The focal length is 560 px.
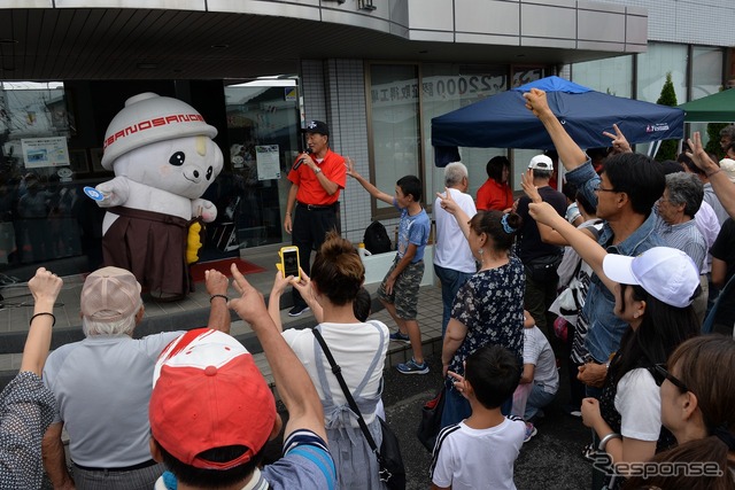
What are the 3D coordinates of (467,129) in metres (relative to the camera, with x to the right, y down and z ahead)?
(1.17, -1.35, 6.48)

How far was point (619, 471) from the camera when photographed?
6.28ft

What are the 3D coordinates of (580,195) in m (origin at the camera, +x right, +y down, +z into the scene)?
(1.64, -0.38, 4.28)

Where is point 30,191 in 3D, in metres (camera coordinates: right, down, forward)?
(-4.31, -0.69, 7.12)

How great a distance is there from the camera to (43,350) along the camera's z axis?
1.92 m

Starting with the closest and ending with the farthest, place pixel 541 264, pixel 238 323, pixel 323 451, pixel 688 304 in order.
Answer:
1. pixel 323 451
2. pixel 688 304
3. pixel 541 264
4. pixel 238 323

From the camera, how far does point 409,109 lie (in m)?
8.95

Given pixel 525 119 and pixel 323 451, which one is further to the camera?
pixel 525 119

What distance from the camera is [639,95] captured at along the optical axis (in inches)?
496

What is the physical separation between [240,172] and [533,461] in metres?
6.13

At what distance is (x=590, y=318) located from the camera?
9.26ft

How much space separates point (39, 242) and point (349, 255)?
6284mm

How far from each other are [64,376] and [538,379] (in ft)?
10.4

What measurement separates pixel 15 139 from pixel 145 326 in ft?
11.9

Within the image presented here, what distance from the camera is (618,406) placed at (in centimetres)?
202

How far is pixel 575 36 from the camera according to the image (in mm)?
9078

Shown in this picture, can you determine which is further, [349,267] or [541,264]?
[541,264]

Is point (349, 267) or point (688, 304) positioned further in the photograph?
point (349, 267)

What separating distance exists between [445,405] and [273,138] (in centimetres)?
621

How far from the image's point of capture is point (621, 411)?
199cm

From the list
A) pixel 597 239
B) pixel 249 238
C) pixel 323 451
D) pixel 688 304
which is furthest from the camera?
pixel 249 238

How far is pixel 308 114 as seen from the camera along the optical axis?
7.67 metres

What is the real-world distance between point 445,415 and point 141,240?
3558mm
